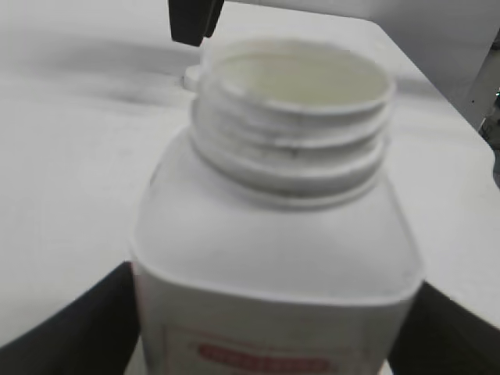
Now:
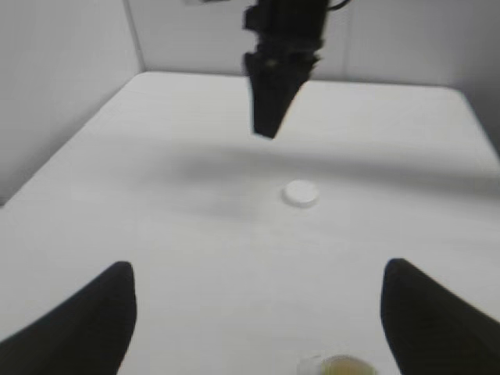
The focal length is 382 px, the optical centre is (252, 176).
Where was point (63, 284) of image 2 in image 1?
out of view
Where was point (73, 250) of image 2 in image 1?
out of view
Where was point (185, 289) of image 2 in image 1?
out of view
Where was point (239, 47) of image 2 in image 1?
out of view
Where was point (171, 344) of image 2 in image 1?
out of view
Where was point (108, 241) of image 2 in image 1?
out of view
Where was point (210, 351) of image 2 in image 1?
out of view
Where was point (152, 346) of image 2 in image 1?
out of view
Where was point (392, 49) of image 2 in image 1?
out of view
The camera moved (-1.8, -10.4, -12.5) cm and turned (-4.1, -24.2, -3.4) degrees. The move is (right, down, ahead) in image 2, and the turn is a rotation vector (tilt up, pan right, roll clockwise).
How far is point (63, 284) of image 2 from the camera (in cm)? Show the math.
In image 1: out of view, so can't triangulate
Depth ≈ 40.4 cm
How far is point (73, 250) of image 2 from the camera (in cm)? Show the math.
In image 1: out of view, so can't triangulate
Depth ≈ 43.8 cm
